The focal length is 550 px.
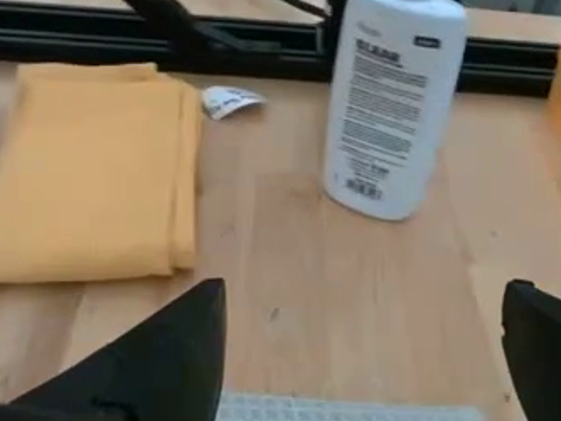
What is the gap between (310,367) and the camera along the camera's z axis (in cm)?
28.9

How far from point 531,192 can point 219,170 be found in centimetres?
23.4

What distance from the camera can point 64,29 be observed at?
501 millimetres

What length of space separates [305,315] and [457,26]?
178mm

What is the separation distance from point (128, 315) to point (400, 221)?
185 millimetres

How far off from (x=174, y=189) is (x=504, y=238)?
223mm

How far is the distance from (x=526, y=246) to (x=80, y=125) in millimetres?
315

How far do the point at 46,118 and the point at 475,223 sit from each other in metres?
0.305

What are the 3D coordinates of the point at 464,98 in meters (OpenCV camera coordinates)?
(0.168, -0.102, 0.486)

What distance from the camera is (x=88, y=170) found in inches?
13.85

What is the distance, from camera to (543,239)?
14.36 inches

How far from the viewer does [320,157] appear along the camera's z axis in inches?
16.34

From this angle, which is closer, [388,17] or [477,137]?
[388,17]

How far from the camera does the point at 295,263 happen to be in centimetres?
34.0

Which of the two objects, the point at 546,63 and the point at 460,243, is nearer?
the point at 460,243

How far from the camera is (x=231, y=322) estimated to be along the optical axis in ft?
1.009

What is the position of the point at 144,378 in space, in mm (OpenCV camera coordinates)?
(-16, 20, 67)

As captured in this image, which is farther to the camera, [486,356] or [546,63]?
[546,63]

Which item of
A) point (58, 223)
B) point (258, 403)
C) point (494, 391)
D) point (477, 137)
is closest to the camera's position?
point (258, 403)

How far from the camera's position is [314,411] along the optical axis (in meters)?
0.250

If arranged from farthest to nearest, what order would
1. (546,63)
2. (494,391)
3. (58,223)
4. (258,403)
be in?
(546,63) → (58,223) → (494,391) → (258,403)

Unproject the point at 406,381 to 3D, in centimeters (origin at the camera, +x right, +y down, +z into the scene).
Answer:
(6.8, 9.1, 28.5)

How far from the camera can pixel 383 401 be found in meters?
0.277
